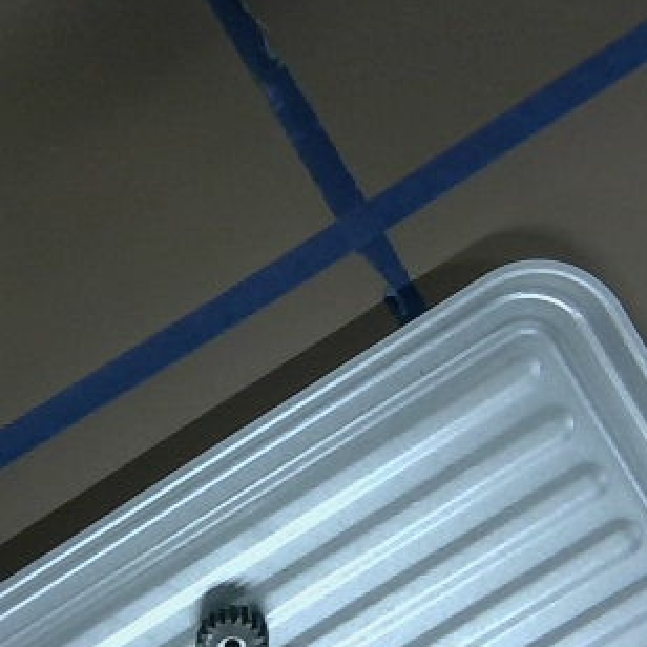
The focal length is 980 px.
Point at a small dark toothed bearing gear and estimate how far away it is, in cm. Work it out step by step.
Position in the image: (232, 639)
Edge pixels: (196, 643), (267, 643)
Size in the image = 267 - 196 = 71 px
Actual size ≈ 2.1 cm
Depth = focal length * actual size / size in the image = 980 * 2.1 / 71 = 29.0 cm
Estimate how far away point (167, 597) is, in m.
0.29
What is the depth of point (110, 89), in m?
0.28
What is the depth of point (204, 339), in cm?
28.5
